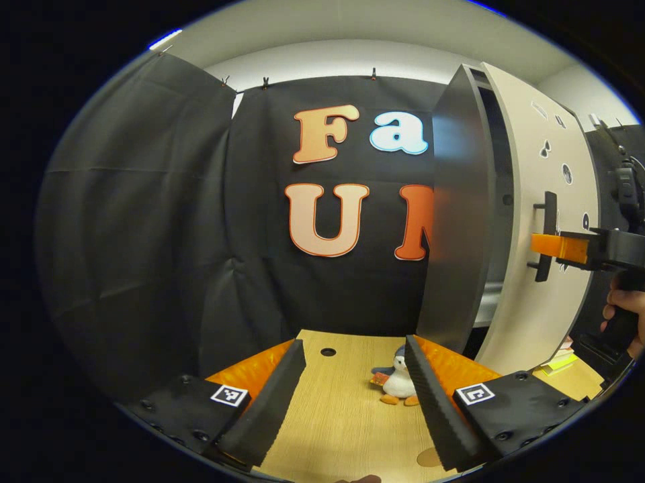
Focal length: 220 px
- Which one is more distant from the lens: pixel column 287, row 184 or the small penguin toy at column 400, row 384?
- pixel column 287, row 184
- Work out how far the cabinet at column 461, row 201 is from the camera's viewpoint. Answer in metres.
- 0.377 m
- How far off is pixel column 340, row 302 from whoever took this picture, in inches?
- 32.6 in
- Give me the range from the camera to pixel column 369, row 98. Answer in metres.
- 0.723 m
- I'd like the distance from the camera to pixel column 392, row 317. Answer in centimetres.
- 78.2 cm
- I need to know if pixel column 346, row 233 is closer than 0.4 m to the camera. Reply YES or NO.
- NO
